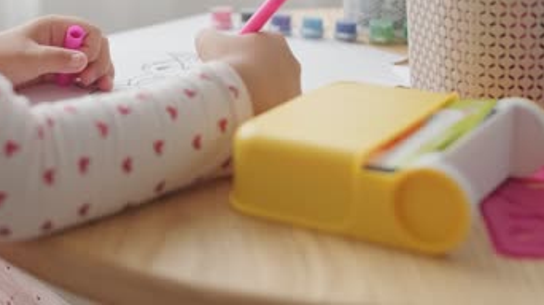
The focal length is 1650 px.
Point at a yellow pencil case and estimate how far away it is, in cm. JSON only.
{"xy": [377, 200], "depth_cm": 85.7}
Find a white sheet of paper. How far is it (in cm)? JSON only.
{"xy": [182, 56], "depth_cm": 124.4}
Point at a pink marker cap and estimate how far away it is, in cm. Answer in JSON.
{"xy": [73, 45], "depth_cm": 110.9}
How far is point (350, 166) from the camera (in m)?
0.863
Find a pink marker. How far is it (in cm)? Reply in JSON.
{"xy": [272, 3], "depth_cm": 103.4}
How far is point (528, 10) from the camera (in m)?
0.998
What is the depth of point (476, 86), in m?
1.027
